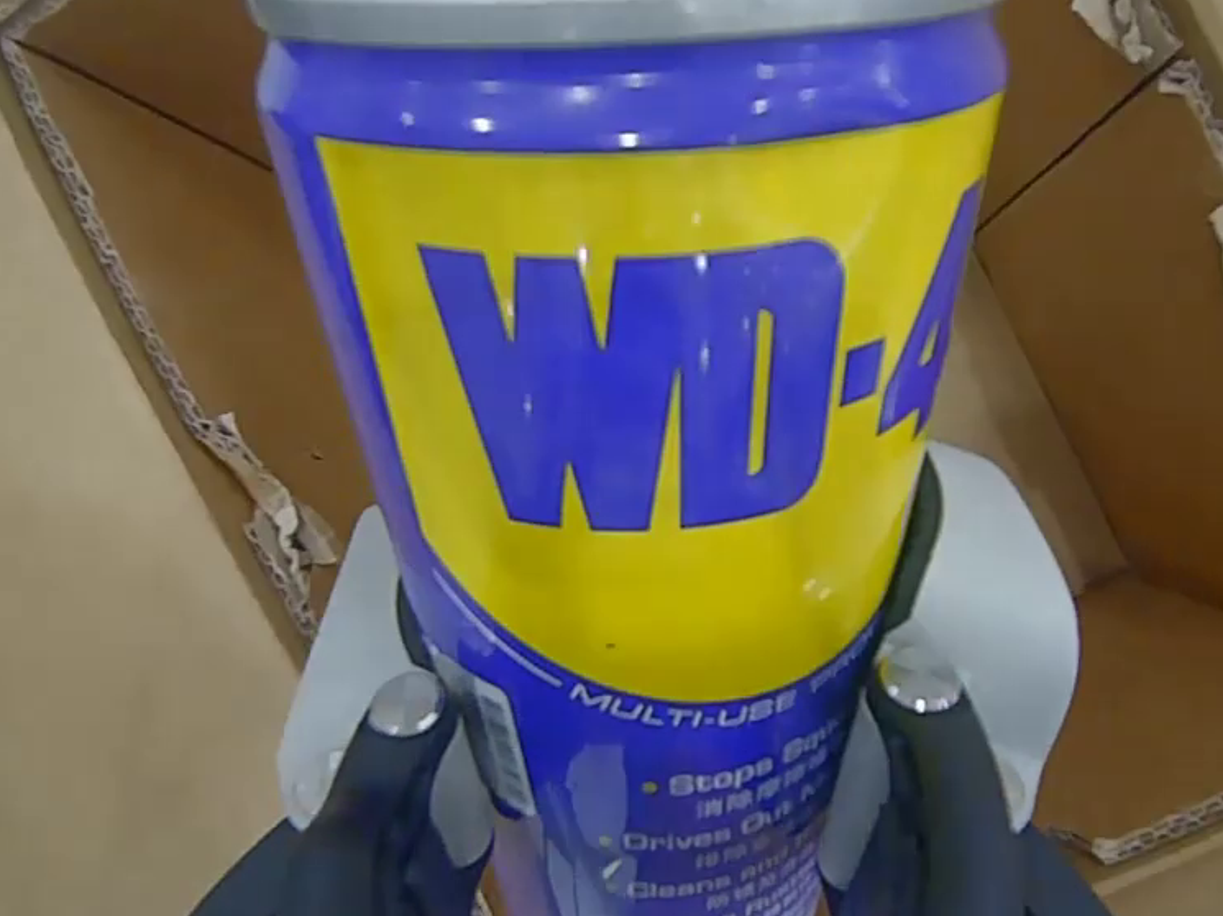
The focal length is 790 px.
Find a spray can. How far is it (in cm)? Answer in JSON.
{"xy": [634, 71], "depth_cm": 5.1}
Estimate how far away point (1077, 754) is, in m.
0.22
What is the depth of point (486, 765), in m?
0.10
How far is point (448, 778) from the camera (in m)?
0.09
